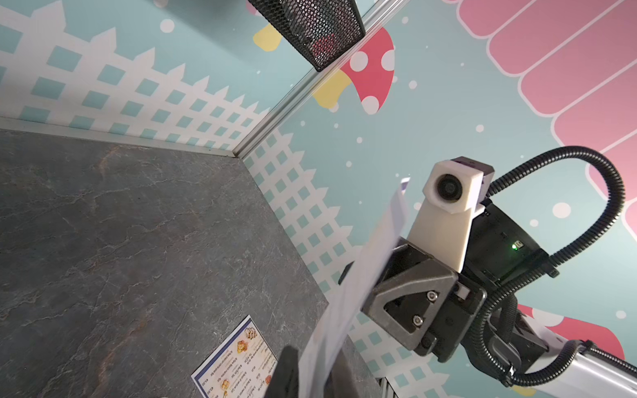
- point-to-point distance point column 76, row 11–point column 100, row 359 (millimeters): 374
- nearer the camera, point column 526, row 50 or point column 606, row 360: point column 606, row 360
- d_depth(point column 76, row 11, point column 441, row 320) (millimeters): 99
